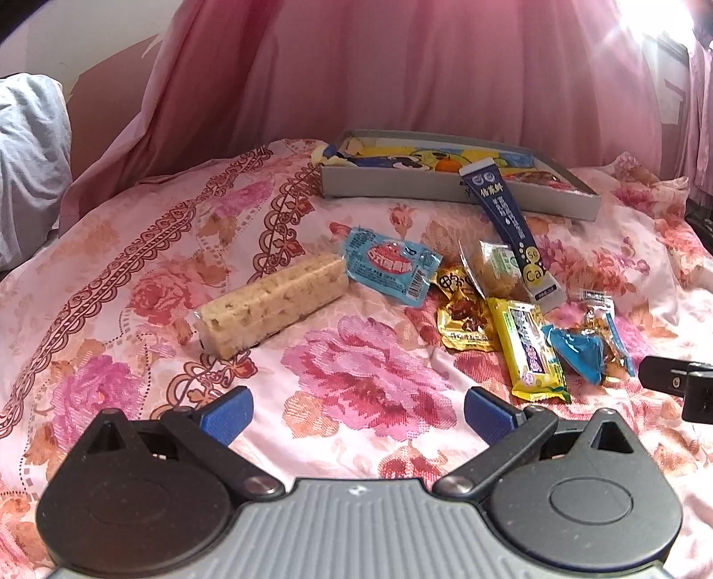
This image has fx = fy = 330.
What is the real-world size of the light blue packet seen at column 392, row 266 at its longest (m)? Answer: 0.088 metres
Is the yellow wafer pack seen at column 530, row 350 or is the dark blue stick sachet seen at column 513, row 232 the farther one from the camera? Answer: the dark blue stick sachet
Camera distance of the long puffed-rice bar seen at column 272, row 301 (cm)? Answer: 23.8 centimetres
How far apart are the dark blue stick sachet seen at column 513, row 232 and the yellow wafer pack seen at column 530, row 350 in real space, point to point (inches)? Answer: 5.1 inches
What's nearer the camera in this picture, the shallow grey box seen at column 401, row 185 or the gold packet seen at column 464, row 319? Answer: the gold packet
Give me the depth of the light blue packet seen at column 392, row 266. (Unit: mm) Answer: 297 millimetres
